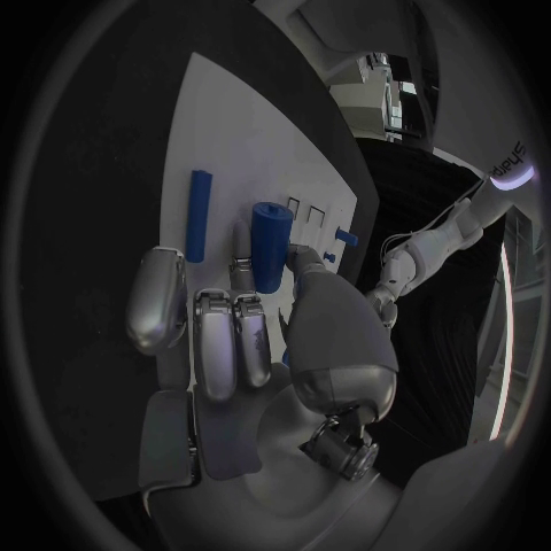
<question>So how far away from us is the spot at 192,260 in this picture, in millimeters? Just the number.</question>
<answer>106</answer>
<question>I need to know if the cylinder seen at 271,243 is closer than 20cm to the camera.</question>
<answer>yep</answer>
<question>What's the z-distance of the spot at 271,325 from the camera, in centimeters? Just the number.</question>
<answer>22.9</answer>
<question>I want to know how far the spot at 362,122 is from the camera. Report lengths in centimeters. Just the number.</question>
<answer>98.7</answer>
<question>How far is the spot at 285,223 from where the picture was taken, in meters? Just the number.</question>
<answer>0.113</answer>
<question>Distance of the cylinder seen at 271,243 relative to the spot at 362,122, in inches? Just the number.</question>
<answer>63.3</answer>
